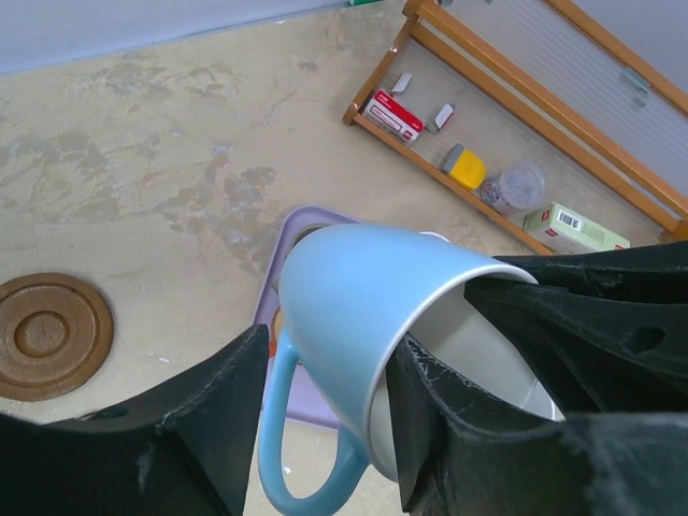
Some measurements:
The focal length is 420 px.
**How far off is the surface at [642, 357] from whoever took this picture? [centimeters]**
Somewhere near 9.4 cm.

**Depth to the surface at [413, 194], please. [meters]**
Depth: 0.514 m.

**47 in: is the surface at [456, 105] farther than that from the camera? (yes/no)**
No

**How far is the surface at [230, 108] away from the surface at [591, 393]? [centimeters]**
It's about 46.0 cm.

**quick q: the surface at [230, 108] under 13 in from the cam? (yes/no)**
No

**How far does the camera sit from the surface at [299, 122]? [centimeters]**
Approximately 49.2 cm.

